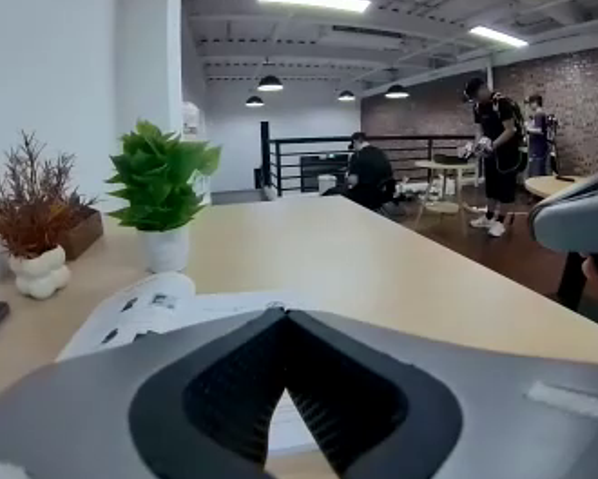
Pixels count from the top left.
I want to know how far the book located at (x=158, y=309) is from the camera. It's roughly 32.1 centimeters from the lens.
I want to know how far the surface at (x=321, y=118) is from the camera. It's roughly 467.5 centimeters from the lens.
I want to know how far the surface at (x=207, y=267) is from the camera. It's roughly 52.7 centimeters from the lens.
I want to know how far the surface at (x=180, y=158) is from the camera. It's roughly 42.7 centimeters from the lens.
